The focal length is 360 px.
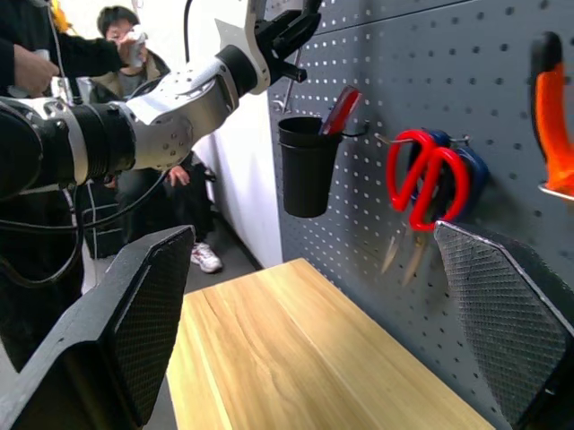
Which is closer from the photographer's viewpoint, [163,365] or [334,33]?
[163,365]

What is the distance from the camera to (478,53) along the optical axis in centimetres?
27.9

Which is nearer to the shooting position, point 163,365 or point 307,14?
point 163,365

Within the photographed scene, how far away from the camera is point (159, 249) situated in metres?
0.079

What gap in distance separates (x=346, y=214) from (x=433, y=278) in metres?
0.172

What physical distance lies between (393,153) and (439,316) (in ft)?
0.650

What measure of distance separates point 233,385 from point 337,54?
0.439 m

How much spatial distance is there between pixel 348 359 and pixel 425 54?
36.4cm

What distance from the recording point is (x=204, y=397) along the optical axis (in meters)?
0.420

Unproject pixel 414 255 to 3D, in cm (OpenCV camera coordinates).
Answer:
(15.4, 4.7, 40.7)

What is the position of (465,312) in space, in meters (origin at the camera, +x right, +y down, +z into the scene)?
(0.047, 0.025, 0.089)

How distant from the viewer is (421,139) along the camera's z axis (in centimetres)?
30.2

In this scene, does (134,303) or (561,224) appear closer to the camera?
(134,303)

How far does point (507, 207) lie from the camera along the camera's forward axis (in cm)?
28.3

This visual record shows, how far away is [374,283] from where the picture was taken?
50.9cm

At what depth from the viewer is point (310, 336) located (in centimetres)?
50.0

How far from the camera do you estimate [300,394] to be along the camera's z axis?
412 mm
